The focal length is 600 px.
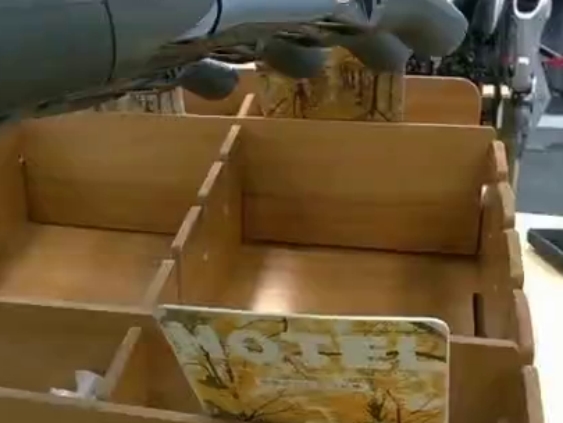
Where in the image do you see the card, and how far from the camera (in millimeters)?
[309, 370], 106 millimeters

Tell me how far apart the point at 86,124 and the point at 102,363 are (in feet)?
0.35

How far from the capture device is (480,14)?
5.864ft

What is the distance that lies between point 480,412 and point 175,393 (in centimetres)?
7.4

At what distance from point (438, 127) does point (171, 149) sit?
0.316ft

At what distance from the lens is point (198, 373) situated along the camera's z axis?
0.372 ft

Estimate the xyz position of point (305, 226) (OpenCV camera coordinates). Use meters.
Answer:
(0.009, 0.005, 0.223)

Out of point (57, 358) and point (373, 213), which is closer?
point (57, 358)

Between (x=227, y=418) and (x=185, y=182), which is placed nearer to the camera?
(x=227, y=418)

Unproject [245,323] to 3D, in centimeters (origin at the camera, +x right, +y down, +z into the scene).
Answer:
(-0.6, 1.9, 10.0)

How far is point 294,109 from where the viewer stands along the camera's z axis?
0.693 ft

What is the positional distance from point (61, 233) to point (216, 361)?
153 millimetres

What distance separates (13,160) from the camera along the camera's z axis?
23.5cm

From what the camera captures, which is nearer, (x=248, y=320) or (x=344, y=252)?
(x=248, y=320)

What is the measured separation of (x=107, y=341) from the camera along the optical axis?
0.15 m

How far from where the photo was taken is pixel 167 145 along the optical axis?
0.22 m

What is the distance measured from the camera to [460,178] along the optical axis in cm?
20.5

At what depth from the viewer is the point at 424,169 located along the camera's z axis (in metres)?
0.21
